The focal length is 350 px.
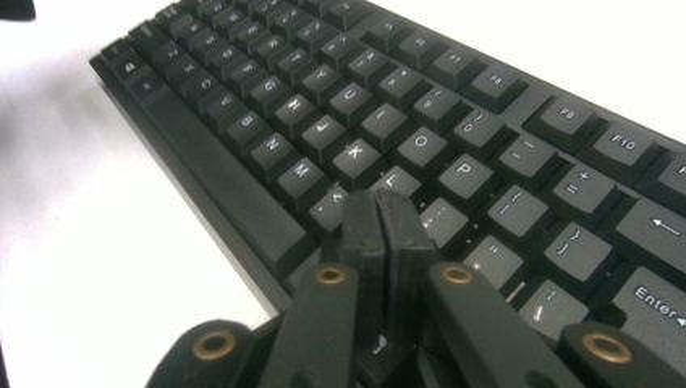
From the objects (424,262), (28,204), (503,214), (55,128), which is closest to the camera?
(424,262)

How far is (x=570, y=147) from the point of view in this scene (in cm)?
11.6

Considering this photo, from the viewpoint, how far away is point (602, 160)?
111 mm

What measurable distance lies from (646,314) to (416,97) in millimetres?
98

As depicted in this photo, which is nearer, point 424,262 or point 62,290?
point 424,262

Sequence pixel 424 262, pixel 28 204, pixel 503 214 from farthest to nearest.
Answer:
pixel 28 204, pixel 503 214, pixel 424 262

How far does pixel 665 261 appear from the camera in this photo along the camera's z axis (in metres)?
0.092

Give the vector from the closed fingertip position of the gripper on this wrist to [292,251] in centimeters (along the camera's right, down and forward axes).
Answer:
(-2.5, 1.2, 0.3)

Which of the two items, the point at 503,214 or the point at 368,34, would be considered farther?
the point at 368,34

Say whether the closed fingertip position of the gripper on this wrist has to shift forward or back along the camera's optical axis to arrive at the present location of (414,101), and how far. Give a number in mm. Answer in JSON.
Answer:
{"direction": "forward", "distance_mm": 28}

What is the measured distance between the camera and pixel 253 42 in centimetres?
17.6

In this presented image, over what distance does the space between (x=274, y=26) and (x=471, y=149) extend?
12.2 centimetres

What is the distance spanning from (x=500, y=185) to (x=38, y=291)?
0.615ft

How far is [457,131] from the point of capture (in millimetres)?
125

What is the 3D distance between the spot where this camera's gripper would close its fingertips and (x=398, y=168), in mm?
21

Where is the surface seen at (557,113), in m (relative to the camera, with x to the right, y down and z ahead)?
(0.074, -0.028, 0.121)

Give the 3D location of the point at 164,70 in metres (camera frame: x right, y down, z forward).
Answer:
(-0.092, -0.064, 0.180)

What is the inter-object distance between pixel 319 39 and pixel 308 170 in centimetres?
7.5

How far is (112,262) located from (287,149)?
90mm

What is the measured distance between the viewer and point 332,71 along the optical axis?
0.501 feet

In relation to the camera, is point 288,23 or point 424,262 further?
point 288,23

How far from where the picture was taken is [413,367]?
3.20 inches

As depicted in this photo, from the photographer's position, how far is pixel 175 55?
0.185m

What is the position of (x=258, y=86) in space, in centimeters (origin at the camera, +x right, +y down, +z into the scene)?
(-3.8, -4.8, 15.8)

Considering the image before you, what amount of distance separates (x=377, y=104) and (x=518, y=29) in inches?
3.83

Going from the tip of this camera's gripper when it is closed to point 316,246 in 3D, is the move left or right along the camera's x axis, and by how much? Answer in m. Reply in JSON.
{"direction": "left", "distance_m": 0.018}

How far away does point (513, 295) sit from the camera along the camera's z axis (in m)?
0.098
